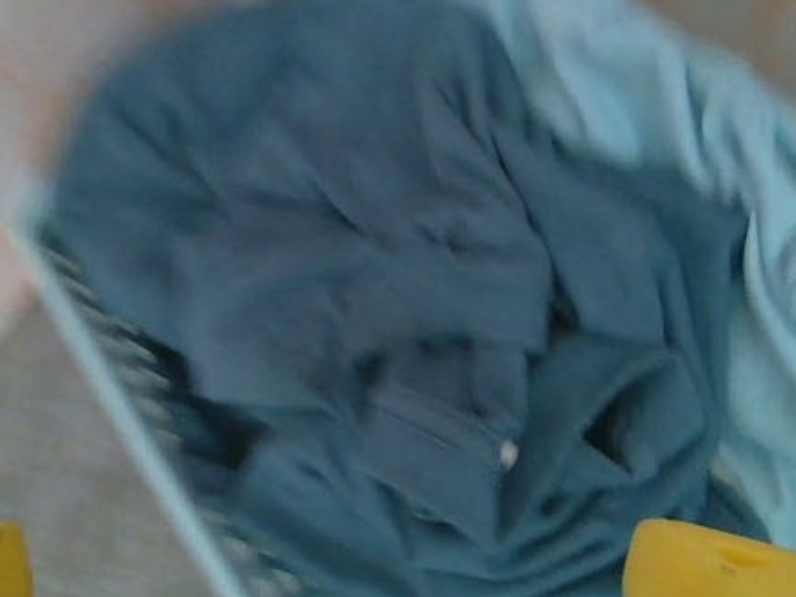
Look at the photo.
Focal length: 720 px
Distance from the claw tips to the paler teal t-shirt at (778,234) is estimated at 15.8 centimeters.
The remaining forward travel before the fingers are even with the slate-blue t-shirt at (410,329) is 12.4 centimeters.
With the gripper as reference, the slate-blue t-shirt at (410,329) sits to the right.
